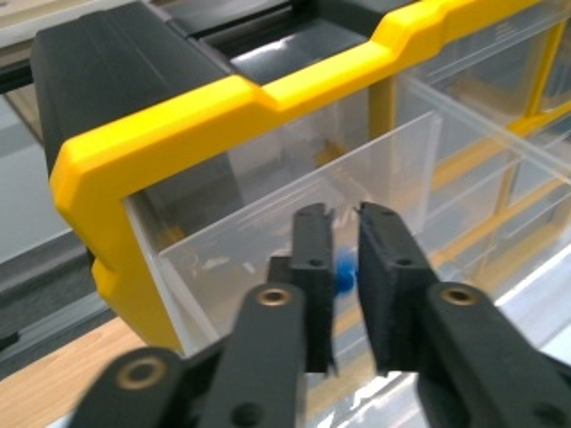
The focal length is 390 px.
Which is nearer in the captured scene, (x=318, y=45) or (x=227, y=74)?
(x=227, y=74)

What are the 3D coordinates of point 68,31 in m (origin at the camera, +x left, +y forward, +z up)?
(0.112, 0.204, 0.095)

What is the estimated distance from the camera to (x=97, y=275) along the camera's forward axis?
0.148 metres

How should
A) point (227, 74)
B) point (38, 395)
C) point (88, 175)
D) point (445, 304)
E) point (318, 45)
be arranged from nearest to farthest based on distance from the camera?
point (445, 304), point (88, 175), point (227, 74), point (318, 45), point (38, 395)

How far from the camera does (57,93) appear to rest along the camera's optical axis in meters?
0.150

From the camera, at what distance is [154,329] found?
6.46 inches

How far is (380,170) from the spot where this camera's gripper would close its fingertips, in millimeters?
41

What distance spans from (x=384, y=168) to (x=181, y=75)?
82 mm

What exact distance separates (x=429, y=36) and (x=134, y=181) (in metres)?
0.124

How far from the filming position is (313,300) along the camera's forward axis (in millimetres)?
81

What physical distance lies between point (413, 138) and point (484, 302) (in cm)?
8.3

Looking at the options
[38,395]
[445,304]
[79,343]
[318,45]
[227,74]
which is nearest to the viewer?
[445,304]

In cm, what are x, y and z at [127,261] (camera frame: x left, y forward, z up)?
(5.5, 13.8, -1.7)

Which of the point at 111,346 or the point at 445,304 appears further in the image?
the point at 111,346

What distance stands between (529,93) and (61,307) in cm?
146.4

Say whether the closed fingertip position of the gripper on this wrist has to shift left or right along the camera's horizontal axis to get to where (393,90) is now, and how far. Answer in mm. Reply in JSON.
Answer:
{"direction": "right", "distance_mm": 32}

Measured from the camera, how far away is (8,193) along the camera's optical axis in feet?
4.120

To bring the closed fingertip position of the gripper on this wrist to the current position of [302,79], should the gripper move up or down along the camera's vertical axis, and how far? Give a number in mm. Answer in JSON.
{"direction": "up", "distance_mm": 57}

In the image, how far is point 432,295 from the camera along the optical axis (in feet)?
0.234

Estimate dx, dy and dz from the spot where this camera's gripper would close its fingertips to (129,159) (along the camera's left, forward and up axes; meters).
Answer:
(0.062, 0.006, 0.024)

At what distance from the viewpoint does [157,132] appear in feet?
0.398

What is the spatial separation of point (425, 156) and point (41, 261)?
1.604m

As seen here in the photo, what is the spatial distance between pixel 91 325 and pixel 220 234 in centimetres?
135.1

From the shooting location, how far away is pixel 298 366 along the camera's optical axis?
2.22 inches

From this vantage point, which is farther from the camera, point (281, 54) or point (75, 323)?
point (75, 323)

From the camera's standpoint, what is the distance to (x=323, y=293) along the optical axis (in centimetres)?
8.1

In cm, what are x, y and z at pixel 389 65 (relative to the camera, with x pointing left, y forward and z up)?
(-4.1, 14.8, 5.8)
